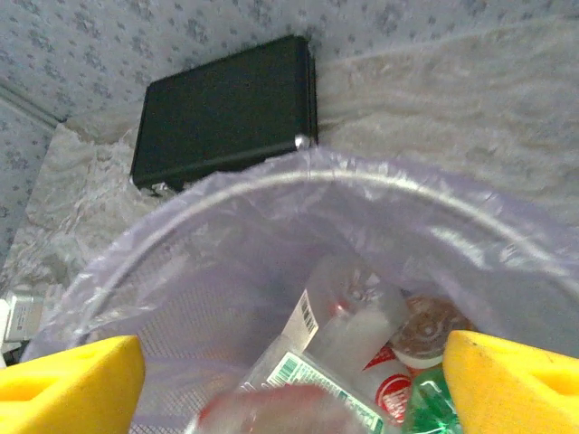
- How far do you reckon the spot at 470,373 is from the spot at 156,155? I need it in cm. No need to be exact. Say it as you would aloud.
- Fifty-four centimetres.
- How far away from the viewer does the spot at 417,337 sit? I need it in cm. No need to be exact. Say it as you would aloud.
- Twenty-five centimetres.
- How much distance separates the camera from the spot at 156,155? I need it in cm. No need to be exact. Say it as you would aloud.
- Fifty-four centimetres.
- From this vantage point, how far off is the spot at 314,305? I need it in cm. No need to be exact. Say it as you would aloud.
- Twenty-five centimetres.
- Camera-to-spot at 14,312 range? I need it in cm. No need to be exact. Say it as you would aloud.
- Thirty-one centimetres.
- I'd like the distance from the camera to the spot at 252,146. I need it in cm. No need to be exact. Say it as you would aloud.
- Forty-eight centimetres.
